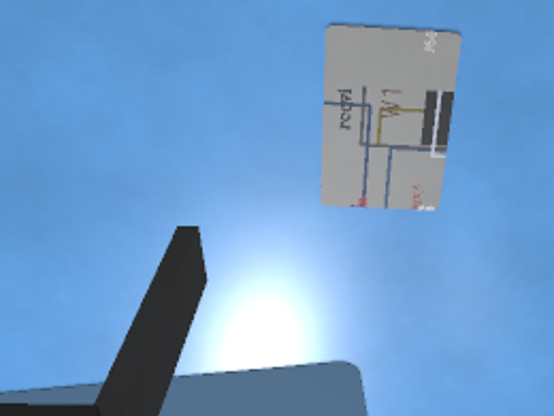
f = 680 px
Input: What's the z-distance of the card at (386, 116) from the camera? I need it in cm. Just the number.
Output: 28.2
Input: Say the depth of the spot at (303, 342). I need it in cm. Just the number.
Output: 36.3
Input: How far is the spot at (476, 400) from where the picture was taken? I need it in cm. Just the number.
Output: 37.7
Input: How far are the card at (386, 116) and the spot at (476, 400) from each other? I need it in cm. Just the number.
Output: 18.5
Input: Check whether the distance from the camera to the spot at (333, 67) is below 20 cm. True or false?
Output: false
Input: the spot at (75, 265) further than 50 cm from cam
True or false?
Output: false
